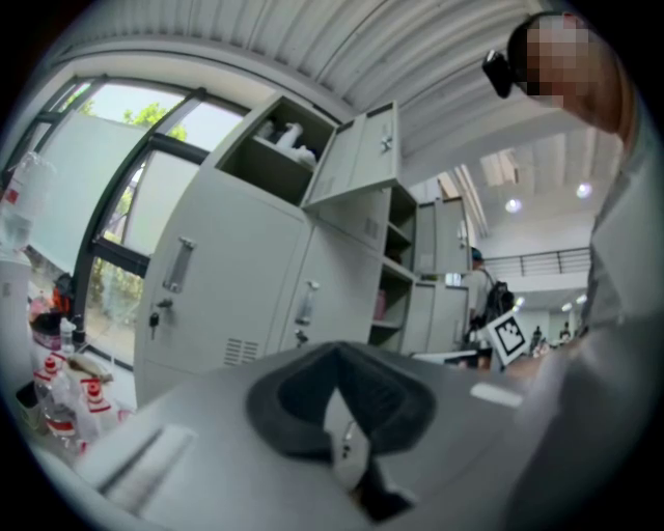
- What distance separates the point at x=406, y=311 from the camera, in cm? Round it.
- 72 cm.
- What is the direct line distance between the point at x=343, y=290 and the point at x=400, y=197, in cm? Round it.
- 66 cm.
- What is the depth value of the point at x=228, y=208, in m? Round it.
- 0.30 m.
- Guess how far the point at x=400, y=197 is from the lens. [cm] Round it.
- 78 cm.
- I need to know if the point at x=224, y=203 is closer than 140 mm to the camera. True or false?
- False.
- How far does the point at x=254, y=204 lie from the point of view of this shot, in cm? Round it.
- 33 cm.
